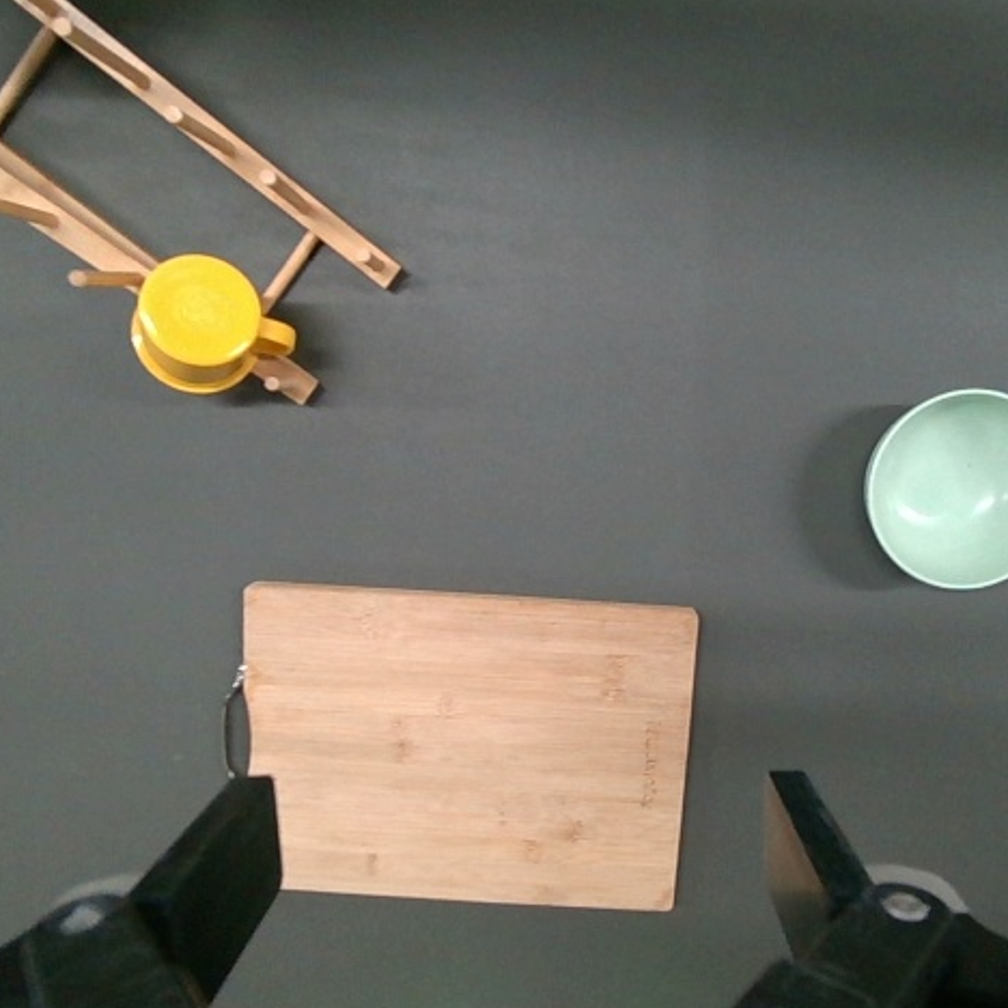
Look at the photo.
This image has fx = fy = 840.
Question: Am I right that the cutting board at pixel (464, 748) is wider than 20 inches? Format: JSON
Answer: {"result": false}

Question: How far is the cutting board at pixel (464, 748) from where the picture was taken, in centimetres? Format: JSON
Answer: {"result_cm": 62.4}

